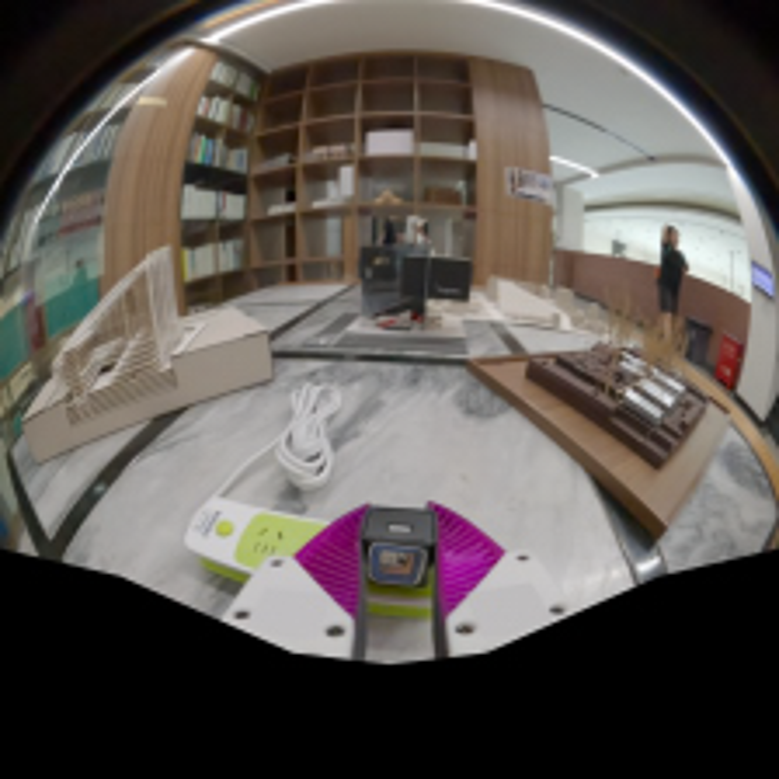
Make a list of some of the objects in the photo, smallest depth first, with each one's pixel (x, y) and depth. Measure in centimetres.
green white power strip: [231, 540]; 17.7 cm
white architectural model: [509, 297]; 103.8 cm

